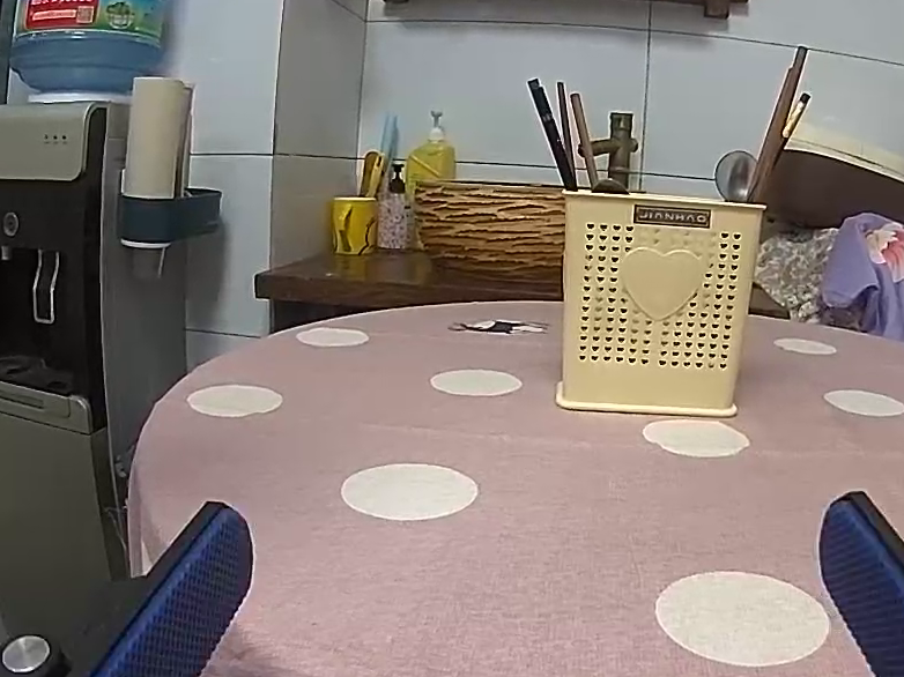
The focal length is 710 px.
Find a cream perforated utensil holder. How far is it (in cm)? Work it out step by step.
Pixel: (659, 300)
Opposite edges: (564, 299), (748, 309)
Size in the image = √((748 - 564)² + (309 - 299)²) = 184 px
True size ≈ 13.0 cm
Distance = focal length · true size / size in the image = 710 · 13.0 / 184 = 50.2 cm
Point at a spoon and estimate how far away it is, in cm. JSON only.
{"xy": [738, 171], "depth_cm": 50.5}
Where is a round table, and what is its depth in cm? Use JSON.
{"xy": [605, 566], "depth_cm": 29.4}
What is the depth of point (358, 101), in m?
1.40
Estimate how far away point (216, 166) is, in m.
1.05
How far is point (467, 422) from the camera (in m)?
0.47
